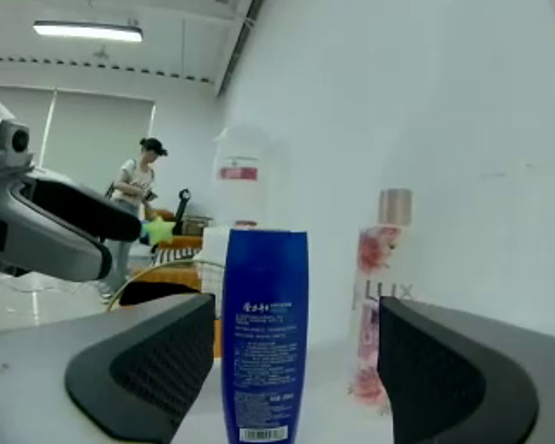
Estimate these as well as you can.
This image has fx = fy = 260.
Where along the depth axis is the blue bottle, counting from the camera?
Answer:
~0.16 m
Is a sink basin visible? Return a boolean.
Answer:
false
